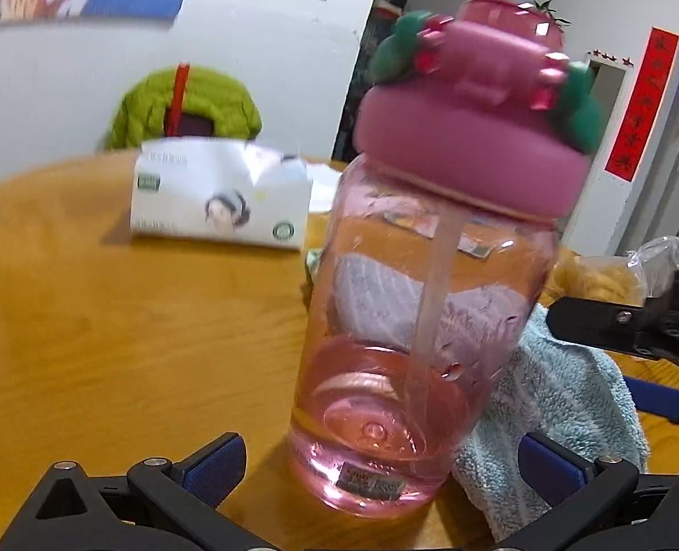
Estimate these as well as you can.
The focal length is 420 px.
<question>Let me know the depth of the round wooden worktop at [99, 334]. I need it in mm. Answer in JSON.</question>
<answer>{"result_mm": 216}</answer>
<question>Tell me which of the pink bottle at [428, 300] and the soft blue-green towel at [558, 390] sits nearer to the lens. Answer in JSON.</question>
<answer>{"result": "pink bottle"}</answer>
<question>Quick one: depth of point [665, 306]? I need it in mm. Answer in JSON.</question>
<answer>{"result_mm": 107}</answer>
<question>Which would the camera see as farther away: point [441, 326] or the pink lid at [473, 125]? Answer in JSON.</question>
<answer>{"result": "point [441, 326]"}</answer>
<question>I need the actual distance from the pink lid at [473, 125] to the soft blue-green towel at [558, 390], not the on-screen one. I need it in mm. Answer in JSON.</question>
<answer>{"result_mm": 105}</answer>
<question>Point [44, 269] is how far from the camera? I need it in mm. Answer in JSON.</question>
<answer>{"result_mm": 262}</answer>
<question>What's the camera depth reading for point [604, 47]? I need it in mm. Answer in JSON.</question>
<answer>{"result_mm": 2064}</answer>
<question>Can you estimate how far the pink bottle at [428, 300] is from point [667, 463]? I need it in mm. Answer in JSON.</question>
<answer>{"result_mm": 255}</answer>
